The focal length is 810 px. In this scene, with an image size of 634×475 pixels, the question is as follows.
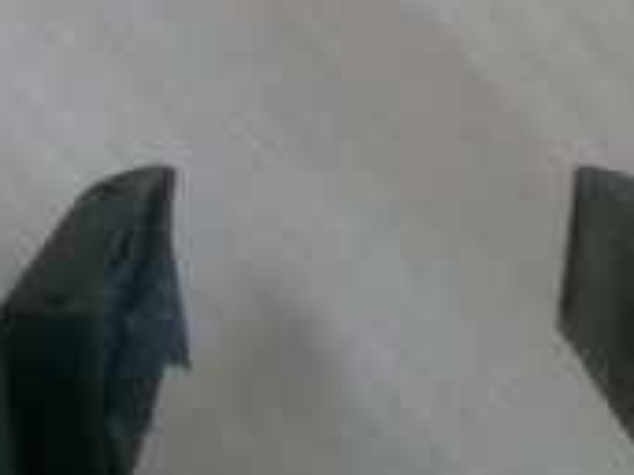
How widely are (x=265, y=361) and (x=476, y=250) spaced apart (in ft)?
0.152

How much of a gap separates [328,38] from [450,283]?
2.04 inches

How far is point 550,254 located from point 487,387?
0.097 feet

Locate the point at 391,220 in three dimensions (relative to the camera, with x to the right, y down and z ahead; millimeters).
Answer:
(14, -3, 151)

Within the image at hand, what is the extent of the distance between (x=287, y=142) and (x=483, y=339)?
0.170 ft

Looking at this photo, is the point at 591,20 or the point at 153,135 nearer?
the point at 153,135

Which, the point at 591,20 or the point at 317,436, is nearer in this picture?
the point at 317,436

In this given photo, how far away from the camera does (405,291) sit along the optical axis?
0.150 metres

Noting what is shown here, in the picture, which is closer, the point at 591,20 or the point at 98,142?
the point at 98,142

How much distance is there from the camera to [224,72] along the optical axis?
144 millimetres

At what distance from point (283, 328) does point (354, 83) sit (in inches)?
1.89

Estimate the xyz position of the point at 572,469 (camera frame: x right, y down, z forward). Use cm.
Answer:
(4.8, 4.3, 15.6)

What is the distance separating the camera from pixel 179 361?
0.431ft

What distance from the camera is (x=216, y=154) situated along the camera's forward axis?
14.2cm

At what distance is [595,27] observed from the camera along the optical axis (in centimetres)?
17.2

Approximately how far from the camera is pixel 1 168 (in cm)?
13.0

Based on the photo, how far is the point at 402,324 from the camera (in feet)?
0.488

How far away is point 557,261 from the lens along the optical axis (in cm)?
16.1

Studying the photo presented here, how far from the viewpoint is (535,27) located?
16.7cm

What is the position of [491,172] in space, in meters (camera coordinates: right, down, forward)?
(0.034, -0.013, 0.159)
